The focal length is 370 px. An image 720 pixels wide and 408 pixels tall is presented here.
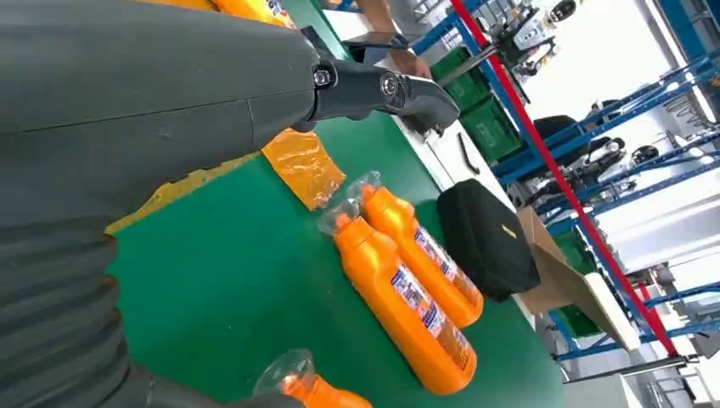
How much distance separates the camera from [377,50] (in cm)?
90.9
